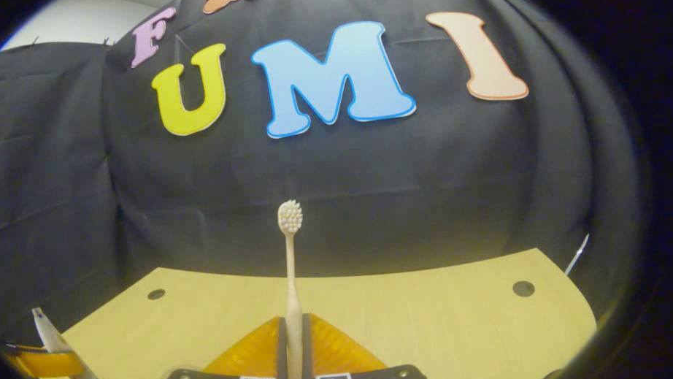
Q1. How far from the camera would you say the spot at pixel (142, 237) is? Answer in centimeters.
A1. 72 centimeters.

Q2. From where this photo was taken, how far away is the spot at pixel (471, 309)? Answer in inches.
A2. 13 inches.

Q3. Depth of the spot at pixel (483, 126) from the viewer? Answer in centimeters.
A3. 46 centimeters.

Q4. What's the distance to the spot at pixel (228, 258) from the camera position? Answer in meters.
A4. 0.67 meters.

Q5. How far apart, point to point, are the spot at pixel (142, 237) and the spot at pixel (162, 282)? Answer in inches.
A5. 16 inches.

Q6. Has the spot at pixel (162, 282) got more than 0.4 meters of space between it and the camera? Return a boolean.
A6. True

